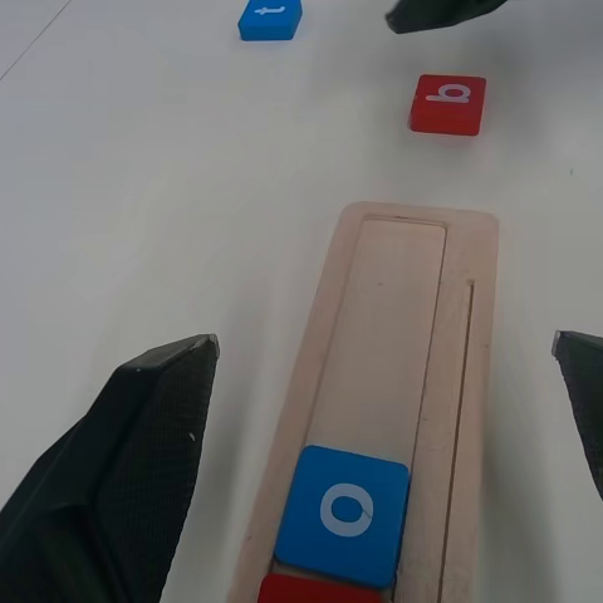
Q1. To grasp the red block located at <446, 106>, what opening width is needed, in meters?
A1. 0.030 meters

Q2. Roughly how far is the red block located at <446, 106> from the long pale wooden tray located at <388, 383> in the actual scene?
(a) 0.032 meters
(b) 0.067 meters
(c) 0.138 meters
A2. (c)

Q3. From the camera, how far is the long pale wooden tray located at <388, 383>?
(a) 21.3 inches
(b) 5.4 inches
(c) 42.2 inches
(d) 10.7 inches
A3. (b)

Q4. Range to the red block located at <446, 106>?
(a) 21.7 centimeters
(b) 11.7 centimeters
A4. (a)

